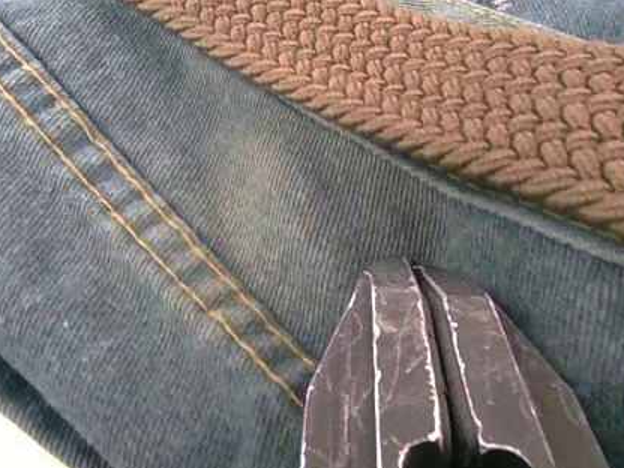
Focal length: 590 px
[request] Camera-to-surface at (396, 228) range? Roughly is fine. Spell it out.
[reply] one hundred millimetres
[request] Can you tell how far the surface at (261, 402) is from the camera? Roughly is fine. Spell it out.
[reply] ninety-one millimetres
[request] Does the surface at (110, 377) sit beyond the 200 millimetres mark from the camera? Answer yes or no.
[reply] no
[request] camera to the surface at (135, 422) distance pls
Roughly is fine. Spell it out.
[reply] ninety-four millimetres
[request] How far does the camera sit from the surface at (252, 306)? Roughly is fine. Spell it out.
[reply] one hundred millimetres
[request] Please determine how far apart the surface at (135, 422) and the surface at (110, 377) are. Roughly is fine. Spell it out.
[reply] eight millimetres
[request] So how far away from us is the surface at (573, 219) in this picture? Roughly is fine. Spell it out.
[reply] eighty-one millimetres
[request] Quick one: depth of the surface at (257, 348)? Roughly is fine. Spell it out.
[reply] ninety-six millimetres
